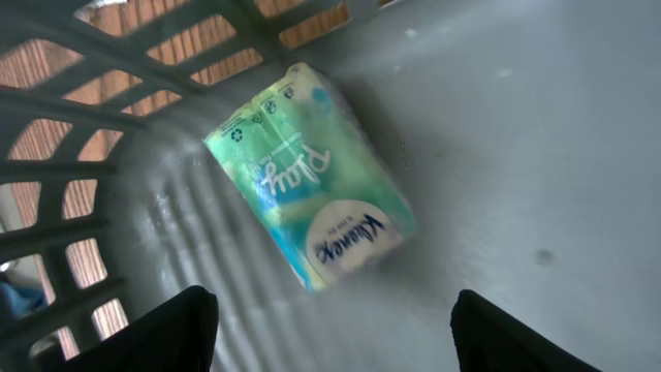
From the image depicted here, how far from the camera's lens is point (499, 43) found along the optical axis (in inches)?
5.26

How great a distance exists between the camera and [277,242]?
0.421 ft

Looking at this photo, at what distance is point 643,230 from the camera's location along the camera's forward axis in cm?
13.4

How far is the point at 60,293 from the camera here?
12.9 centimetres

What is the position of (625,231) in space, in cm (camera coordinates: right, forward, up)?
(11.9, 13.5, -1.8)

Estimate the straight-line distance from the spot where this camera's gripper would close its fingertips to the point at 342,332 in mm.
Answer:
70

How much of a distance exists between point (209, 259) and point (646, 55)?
7.92 inches

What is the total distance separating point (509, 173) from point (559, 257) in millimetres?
42

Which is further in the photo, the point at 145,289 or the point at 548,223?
the point at 145,289

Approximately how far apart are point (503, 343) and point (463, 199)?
0.079 m

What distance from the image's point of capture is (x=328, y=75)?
0.142 meters

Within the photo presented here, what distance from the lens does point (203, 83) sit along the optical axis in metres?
0.130

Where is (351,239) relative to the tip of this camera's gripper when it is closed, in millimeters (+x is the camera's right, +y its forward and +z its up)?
(8, 27, 15)

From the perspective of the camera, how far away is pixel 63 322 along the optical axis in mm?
127

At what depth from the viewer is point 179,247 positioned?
163 mm

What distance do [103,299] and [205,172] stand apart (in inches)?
2.72

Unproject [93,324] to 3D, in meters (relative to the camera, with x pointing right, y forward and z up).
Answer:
(-0.098, 0.136, -0.057)

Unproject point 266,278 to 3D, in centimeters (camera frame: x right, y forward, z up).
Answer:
(-3.1, 15.9, -4.3)

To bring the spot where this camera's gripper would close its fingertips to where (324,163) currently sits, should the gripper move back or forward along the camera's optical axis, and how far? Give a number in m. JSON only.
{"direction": "forward", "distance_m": 0.023}

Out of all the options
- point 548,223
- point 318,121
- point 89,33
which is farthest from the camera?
point 548,223

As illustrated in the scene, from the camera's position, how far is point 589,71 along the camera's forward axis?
130 mm

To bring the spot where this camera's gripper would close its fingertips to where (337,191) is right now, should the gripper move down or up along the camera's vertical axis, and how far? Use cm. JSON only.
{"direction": "up", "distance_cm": 3.2}

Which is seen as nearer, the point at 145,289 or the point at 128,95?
the point at 128,95

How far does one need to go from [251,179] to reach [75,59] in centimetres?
6.2

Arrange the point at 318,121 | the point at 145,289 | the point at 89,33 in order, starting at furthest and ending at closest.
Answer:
the point at 145,289
the point at 318,121
the point at 89,33

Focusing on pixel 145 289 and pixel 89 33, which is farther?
pixel 145 289

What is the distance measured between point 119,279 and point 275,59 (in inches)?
4.73
